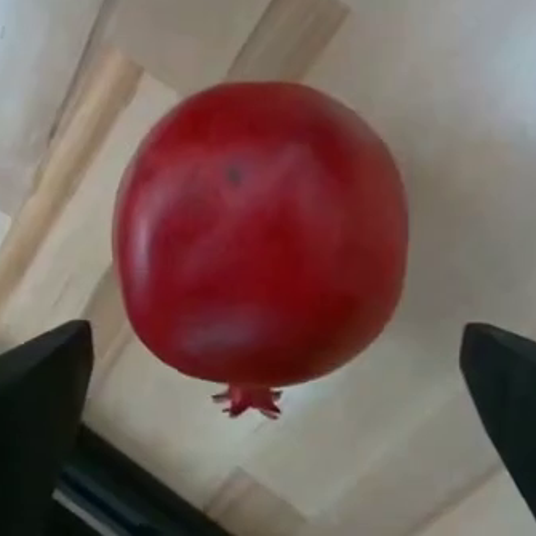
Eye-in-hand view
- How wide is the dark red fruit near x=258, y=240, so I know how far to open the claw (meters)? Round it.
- I'd put it at 0.07 m.
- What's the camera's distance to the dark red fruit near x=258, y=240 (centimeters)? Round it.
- 11 cm from the camera.
